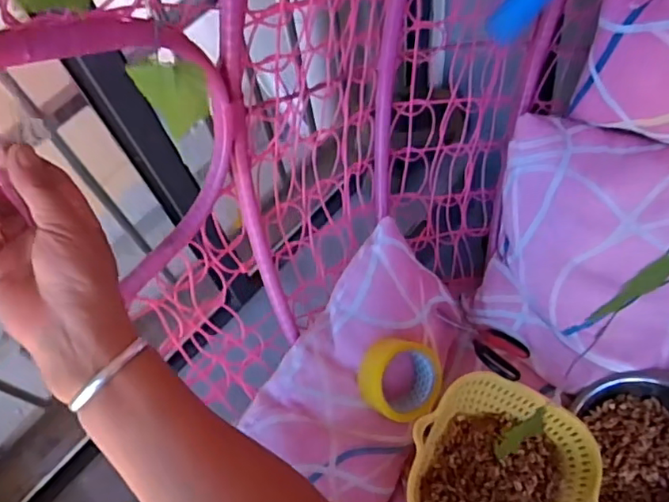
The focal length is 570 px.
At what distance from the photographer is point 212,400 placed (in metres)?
0.701

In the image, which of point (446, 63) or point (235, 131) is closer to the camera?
point (235, 131)

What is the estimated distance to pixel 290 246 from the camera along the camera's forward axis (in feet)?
2.517

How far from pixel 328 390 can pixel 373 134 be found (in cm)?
34.5

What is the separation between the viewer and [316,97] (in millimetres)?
672

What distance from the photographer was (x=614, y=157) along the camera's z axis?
2.432 feet

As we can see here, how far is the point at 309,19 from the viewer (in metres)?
0.595

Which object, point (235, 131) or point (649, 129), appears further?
point (649, 129)

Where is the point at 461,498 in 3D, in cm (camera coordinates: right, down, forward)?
(16.9, 32.7, 71.5)

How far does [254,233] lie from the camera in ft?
2.320

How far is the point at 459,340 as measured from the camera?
83.2cm

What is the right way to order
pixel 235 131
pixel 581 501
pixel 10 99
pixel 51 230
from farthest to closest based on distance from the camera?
1. pixel 10 99
2. pixel 581 501
3. pixel 235 131
4. pixel 51 230

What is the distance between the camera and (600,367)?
0.786m

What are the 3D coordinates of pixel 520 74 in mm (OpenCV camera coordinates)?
(260, -243, 792)

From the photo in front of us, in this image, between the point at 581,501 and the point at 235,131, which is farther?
the point at 581,501

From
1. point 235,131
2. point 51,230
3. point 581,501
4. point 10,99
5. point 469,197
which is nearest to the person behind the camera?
point 51,230

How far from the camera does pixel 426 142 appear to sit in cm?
82.5

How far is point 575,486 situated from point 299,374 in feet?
1.319

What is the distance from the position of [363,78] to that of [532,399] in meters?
0.475

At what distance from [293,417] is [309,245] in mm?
233

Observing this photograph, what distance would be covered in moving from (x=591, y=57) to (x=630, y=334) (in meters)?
0.376

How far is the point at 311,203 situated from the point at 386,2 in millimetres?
254

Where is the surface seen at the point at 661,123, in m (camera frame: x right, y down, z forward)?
(0.414, -0.160, 0.703)
